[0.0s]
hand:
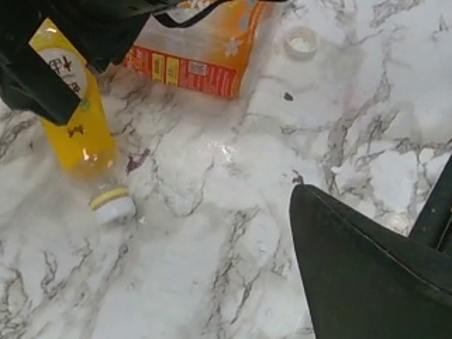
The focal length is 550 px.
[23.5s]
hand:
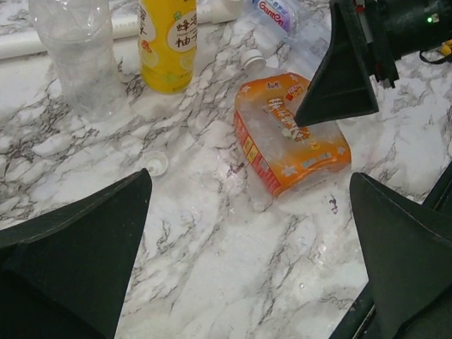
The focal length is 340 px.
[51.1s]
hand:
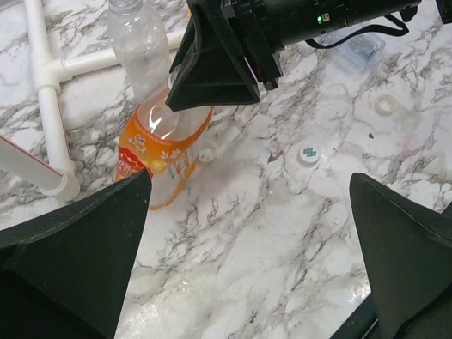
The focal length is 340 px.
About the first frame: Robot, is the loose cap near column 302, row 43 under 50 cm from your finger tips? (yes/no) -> Yes
